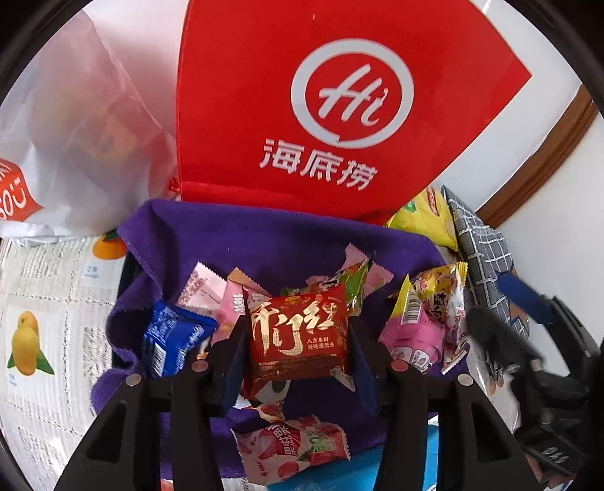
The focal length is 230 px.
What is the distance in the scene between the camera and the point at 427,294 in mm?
196

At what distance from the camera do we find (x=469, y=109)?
0.110 m

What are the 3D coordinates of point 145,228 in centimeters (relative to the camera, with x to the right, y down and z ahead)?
(-12.1, -2.7, 15.4)

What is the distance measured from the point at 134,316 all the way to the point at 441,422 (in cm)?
17.8

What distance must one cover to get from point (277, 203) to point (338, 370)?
15.3 cm

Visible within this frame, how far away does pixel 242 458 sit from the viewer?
0.317 ft

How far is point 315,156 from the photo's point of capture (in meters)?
0.163

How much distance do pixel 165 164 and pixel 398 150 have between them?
0.701ft

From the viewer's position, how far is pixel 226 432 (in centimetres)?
13.2

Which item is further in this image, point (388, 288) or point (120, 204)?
point (388, 288)

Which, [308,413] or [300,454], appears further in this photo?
[308,413]

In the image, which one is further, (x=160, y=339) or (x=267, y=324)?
(x=160, y=339)

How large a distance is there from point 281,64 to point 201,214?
135 mm

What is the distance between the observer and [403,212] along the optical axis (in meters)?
0.263

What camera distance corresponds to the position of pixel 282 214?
0.205m

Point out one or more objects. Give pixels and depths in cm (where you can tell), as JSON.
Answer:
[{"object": "red snack packet", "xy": [298, 340], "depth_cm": 9.5}, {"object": "purple cloth", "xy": [264, 242], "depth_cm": 21.5}, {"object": "fruit-printed tablecloth", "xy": [37, 321]}]

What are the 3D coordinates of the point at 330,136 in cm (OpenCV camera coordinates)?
(2.3, -8.9, 14.7)

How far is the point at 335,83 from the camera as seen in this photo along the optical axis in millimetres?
110
